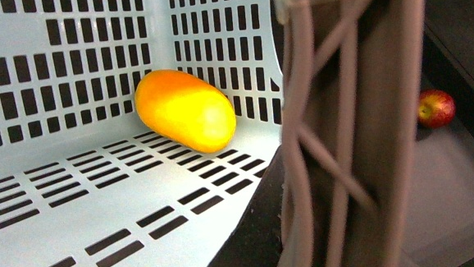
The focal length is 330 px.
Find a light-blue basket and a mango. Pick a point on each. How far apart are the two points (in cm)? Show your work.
Light-blue basket: pixel (73, 54), depth: about 29.4 cm
Mango: pixel (184, 110), depth: about 29.3 cm
Offset across the image: about 11.4 cm
Depth offset = 29.4 - 29.3 = 0.1 cm
Straight-line distance = sqrt(offset across the image^2 + depth offset^2) = sqrt(11.4^2 + 0.1^2) = 11.4 cm
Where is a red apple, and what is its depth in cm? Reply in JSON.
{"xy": [435, 108], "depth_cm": 68.0}
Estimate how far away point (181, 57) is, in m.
0.346
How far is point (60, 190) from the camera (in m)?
0.244
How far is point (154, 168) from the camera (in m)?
0.272
